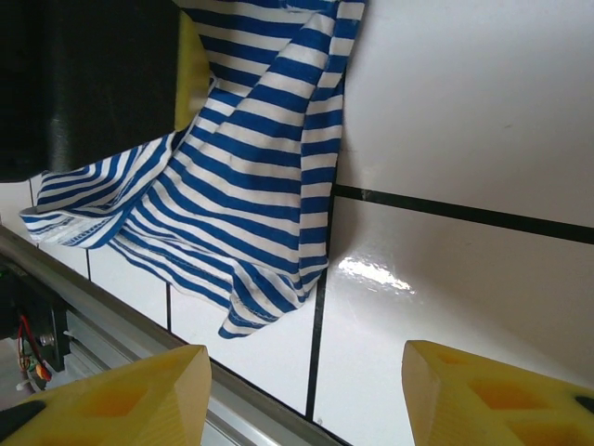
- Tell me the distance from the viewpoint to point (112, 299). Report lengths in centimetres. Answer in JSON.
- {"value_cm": 25.1}
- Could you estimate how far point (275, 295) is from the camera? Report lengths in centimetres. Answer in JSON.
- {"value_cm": 14.8}
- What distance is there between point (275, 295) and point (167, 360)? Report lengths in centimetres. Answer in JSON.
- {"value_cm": 7.0}
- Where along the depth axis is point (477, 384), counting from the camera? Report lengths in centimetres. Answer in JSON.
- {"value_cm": 7.0}
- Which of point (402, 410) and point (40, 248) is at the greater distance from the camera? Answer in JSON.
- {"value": "point (40, 248)"}
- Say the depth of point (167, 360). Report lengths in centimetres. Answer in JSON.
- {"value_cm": 8.0}
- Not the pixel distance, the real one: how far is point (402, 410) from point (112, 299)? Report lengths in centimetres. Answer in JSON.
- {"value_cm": 20.6}
